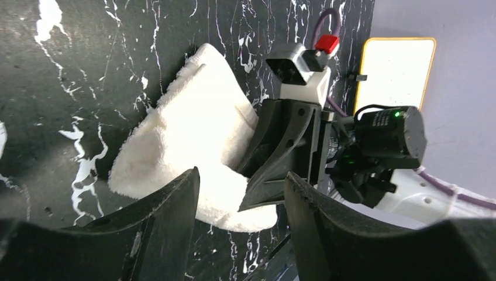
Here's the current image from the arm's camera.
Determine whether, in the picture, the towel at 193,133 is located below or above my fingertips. above
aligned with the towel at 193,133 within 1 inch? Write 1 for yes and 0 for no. 0
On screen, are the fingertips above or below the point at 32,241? above
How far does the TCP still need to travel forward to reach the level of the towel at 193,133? 2.7 inches
